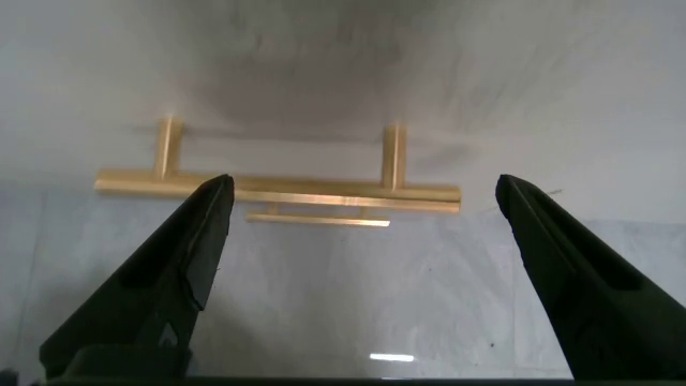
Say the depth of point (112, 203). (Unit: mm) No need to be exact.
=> around 576 millimeters
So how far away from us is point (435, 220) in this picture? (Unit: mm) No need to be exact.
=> around 562 millimeters
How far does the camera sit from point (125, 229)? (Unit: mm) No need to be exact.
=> around 570 millimeters
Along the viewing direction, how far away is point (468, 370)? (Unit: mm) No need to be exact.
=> around 528 millimeters
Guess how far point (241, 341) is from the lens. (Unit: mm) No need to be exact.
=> around 544 millimeters
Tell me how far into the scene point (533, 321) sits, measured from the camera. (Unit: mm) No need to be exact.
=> around 535 millimeters
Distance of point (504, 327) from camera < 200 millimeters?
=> no
